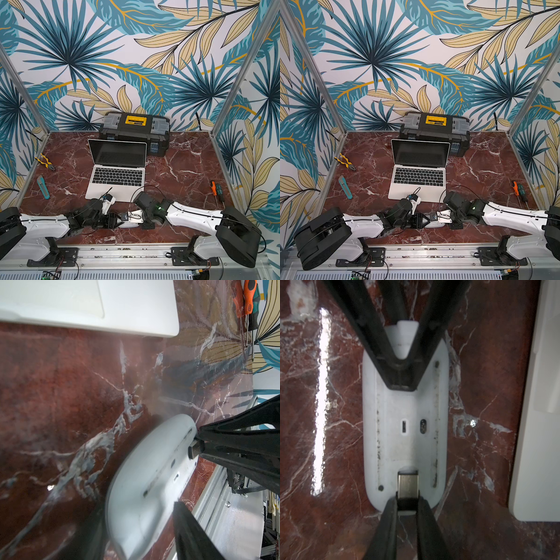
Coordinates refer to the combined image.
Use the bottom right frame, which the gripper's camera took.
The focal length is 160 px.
The in-plane displacement between the gripper axis and the white mouse at (405, 430) amounts to 0.2 centimetres to the left and 4.0 centimetres up.
The receiver at (408, 486) lies roughly 1.4 centimetres from the fingertips.
The fingertips would draw level with the white mouse at (405, 430) after a forward move of 1.7 centimetres.
